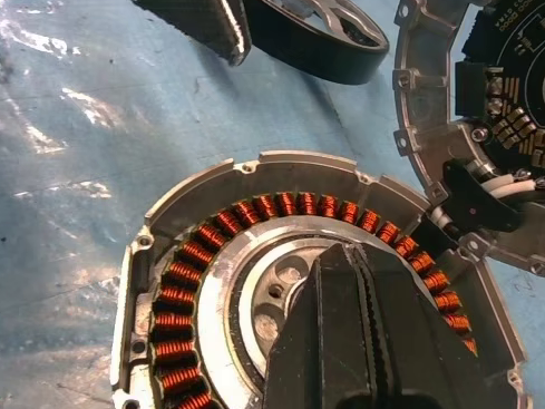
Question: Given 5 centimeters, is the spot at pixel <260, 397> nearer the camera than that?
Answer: No.

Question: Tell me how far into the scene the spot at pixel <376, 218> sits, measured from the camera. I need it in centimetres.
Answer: Roughly 12.6 centimeters from the viewpoint.

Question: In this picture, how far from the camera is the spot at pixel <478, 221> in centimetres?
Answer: About 11.1 centimeters from the camera.

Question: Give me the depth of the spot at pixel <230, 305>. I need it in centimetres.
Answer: Roughly 10.2 centimeters.

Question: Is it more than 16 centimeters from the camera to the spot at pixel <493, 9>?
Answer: No.

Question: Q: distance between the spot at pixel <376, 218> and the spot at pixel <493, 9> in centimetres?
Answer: Straight line: 6.0 centimeters.

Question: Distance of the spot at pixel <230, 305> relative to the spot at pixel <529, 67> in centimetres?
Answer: roughly 8.6 centimeters

